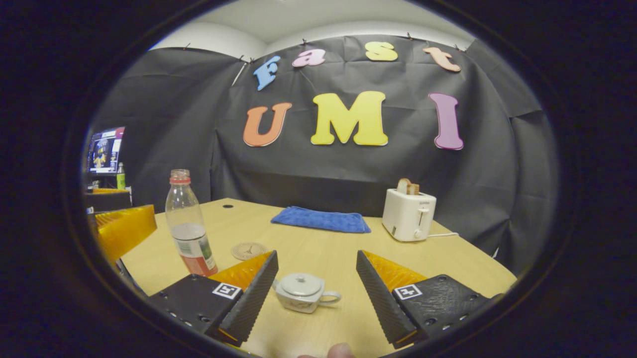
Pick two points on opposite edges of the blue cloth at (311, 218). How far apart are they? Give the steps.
True size ≈ 35.6 cm
Opposite edges: (277, 215), (367, 224)
Apparent size = √((367 - 277)² + (224 - 215)²) = 90 px
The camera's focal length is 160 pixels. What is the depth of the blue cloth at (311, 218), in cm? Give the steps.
Distance = focal length × true size / apparent size = 160 × 35.6 / 90 = 63.3 cm
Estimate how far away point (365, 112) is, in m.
0.643
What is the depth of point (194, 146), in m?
0.802
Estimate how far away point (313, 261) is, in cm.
33.4
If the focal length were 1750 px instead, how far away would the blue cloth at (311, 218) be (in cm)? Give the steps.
Distance = focal length × true size / apparent size = 1750 × 35.6 / 90 = 692.2 cm
